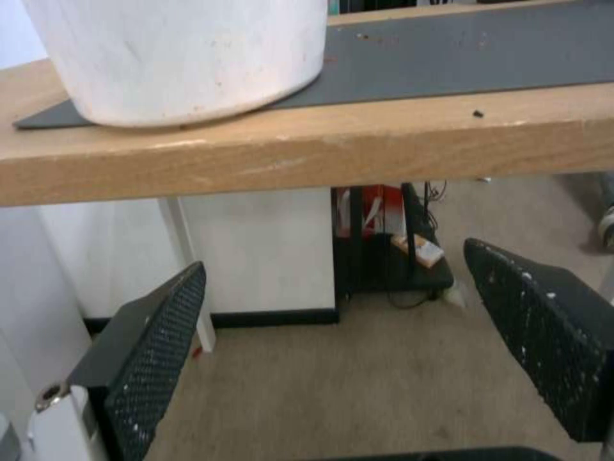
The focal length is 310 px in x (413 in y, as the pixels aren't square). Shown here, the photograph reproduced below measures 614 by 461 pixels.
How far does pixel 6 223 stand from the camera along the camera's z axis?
2.914ft

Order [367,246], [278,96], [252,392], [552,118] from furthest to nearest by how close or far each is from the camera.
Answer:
[367,246], [252,392], [278,96], [552,118]

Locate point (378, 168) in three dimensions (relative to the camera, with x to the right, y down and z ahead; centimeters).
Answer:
(3.7, -2.5, 15.9)

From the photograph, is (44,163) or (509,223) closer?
(44,163)

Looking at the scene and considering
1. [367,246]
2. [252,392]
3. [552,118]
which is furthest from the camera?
[367,246]

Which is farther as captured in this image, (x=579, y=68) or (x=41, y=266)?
(x=41, y=266)

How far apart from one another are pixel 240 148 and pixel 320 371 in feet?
2.943

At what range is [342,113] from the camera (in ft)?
0.573

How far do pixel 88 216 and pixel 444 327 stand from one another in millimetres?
1216

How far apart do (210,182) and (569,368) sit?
6.04 inches

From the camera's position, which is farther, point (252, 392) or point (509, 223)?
point (509, 223)

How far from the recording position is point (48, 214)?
0.999 m

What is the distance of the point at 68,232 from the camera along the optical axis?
103.0cm

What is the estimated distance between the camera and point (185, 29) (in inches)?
5.67

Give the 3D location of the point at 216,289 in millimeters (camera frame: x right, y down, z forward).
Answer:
(-319, 147, 1089)

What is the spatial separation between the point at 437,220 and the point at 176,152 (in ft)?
4.919

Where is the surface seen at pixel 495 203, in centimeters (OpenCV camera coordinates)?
(95.6, -11.3, 156.2)

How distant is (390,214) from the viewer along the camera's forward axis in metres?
1.294

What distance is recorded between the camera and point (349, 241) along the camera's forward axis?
130.5 centimetres

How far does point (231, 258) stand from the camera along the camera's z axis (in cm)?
103.9

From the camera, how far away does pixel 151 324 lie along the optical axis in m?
0.082

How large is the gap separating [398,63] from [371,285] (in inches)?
37.03

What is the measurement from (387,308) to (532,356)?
3.565 feet
